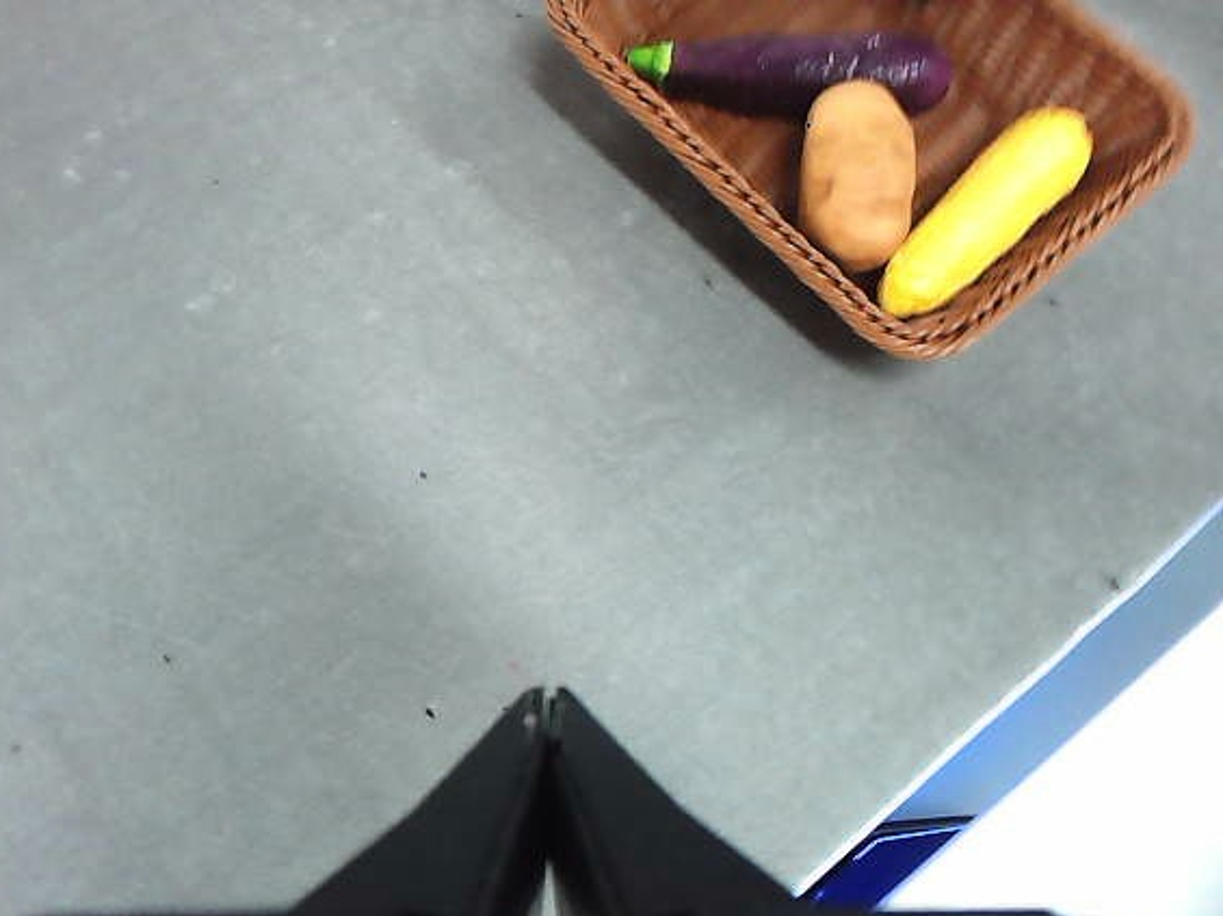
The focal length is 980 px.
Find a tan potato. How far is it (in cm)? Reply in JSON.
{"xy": [860, 135], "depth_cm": 48.6}
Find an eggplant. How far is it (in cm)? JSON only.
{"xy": [763, 74], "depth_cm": 52.7}
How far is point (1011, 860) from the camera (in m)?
0.458
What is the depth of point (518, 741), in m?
0.111
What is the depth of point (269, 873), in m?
0.412
